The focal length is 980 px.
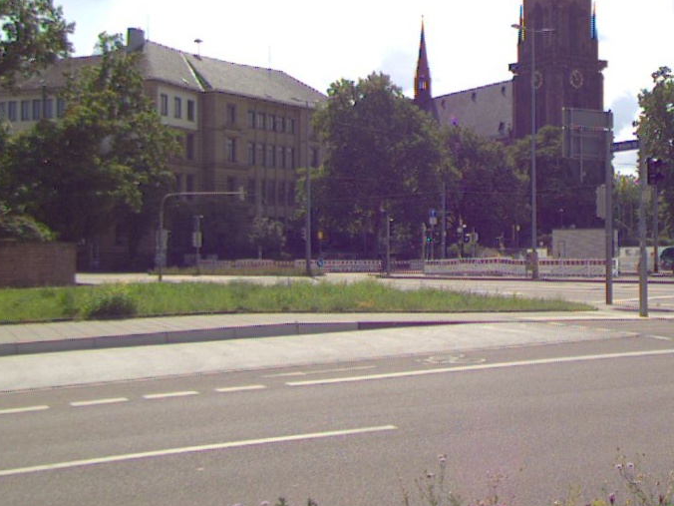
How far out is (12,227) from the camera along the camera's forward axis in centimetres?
4942

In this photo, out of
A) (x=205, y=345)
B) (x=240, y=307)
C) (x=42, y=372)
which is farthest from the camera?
(x=240, y=307)

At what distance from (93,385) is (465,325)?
609 cm

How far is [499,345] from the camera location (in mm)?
12443

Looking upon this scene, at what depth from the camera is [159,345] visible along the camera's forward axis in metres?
13.6

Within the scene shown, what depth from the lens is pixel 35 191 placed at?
188 ft

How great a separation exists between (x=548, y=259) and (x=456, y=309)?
3952cm

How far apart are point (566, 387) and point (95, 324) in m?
8.29

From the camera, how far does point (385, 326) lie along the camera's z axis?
1505cm

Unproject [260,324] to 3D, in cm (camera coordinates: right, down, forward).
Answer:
(-111, 105, 1536)

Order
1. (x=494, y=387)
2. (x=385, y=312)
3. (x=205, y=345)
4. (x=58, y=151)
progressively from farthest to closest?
(x=58, y=151), (x=385, y=312), (x=205, y=345), (x=494, y=387)

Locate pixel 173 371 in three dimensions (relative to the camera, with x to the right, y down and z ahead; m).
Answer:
(-1.78, 1.28, 11.48)

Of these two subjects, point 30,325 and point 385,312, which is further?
point 385,312

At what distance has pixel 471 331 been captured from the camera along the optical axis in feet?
47.0

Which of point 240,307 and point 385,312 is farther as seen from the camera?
point 240,307

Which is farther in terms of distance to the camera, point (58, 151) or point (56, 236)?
point (58, 151)

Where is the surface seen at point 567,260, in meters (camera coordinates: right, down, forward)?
(13.14, 0.44, 54.53)

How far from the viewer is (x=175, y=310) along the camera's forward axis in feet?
56.5

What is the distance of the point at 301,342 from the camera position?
44.6 ft

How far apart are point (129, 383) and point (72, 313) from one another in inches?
274

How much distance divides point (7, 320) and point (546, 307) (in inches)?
370

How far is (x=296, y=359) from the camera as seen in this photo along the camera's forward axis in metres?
12.1

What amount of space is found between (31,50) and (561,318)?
165 ft
